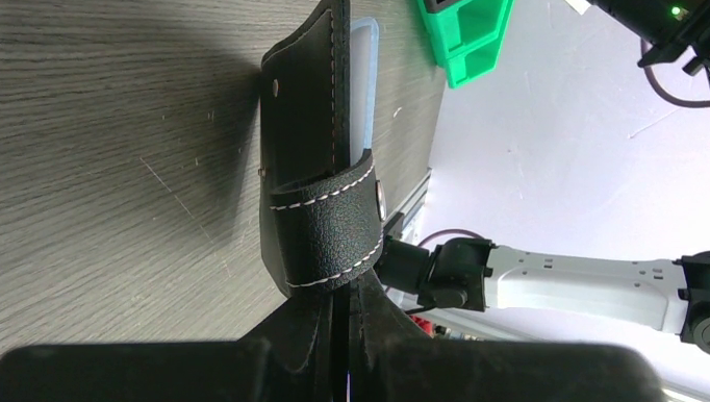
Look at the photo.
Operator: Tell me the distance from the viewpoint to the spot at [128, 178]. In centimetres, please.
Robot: Approximately 17.1 centimetres.
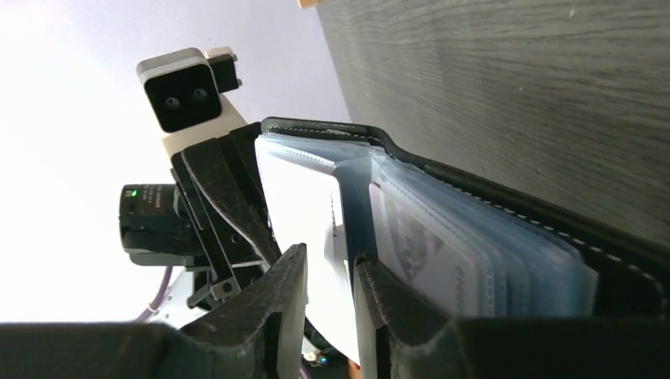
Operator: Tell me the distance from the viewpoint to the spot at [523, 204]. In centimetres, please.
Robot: Approximately 8.4 centimetres.
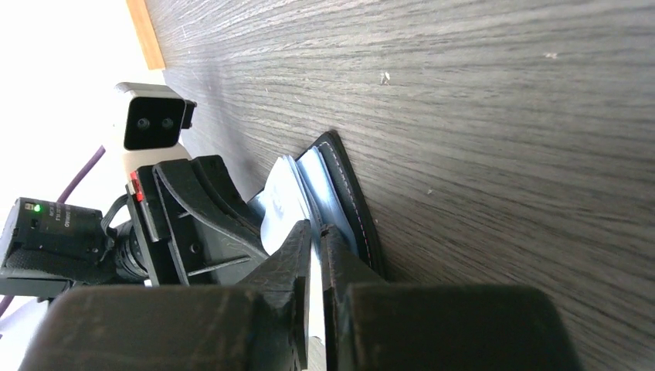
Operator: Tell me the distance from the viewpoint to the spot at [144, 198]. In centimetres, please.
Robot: Approximately 21.6 centimetres.
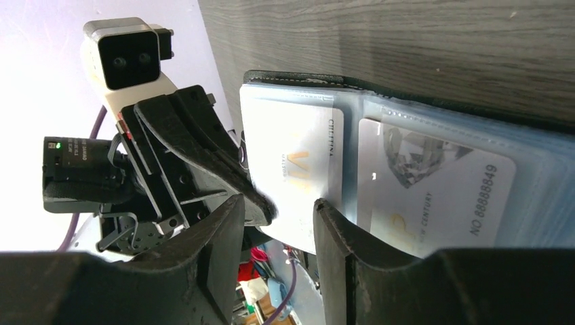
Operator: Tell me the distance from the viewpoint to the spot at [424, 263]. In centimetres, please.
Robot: Approximately 4.0 centimetres.
